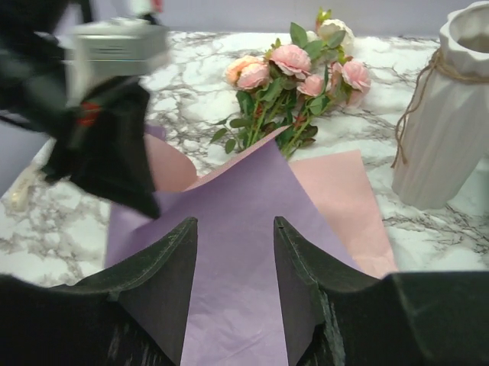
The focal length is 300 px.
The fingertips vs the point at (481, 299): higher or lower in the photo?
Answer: Higher.
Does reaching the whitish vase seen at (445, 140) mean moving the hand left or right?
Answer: right
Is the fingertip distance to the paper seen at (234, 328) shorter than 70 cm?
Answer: Yes.
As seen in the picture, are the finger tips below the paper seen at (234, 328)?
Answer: No.
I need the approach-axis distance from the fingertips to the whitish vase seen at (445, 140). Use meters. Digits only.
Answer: 0.133
